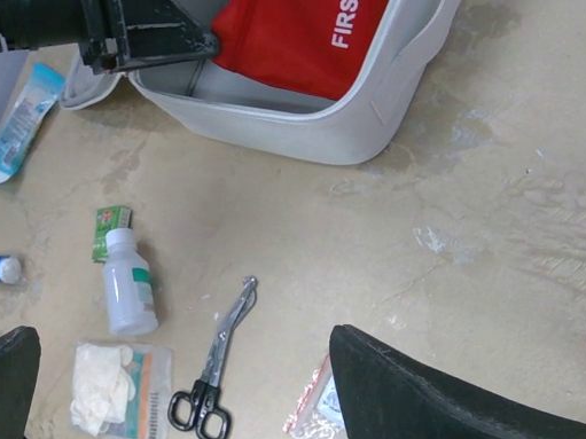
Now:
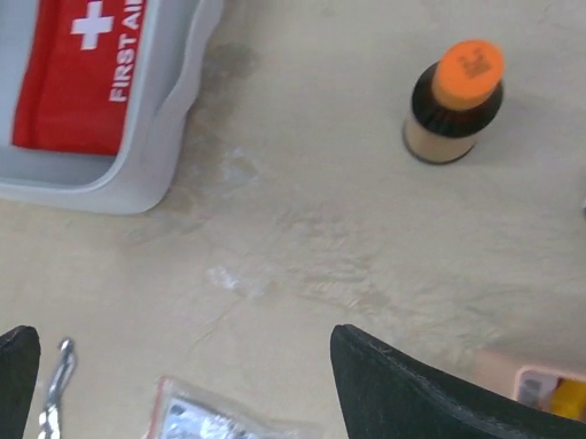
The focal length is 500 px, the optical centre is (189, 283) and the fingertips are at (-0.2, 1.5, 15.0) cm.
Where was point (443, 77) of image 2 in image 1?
out of view
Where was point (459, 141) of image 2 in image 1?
out of view
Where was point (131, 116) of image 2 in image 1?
[373, 50]
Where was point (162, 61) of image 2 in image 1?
[415, 3]
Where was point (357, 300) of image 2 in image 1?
out of view
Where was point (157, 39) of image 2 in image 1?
out of view
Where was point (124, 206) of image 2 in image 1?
[339, 154]
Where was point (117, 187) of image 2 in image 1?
[342, 121]
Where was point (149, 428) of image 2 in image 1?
[315, 376]
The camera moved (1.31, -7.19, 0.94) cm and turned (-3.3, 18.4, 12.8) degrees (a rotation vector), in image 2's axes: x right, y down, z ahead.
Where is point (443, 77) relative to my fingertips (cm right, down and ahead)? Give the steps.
Same point in image 1: out of view, so can't triangulate
Depth by eye: about 23.7 cm
Right of the camera: about 12.2 cm
Down from the camera: about -9.9 cm
From the fingertips = (right, down, depth) - fingertips = (12.2, -9.9, 23.7) - (-0.2, 1.5, 15.0) = (12.4, -11.4, 8.7) cm
Between the fingers? no
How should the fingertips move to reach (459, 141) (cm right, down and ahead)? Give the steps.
Same point in image 1: out of view, so can't triangulate
Depth by eye: about 27.7 cm
Right of the camera = (x - centre x) * depth / focal length = (459 - 189) * 27.7 / 500 = 15.0 cm
Down from the camera = (y - centre y) * depth / focal length = (141 - 283) * 27.7 / 500 = -7.9 cm
From the fingertips = (right, down, depth) - fingertips = (15.0, -7.9, 27.7) - (-0.2, 1.5, 15.0) = (15.2, -9.4, 12.7) cm
Between the fingers? no
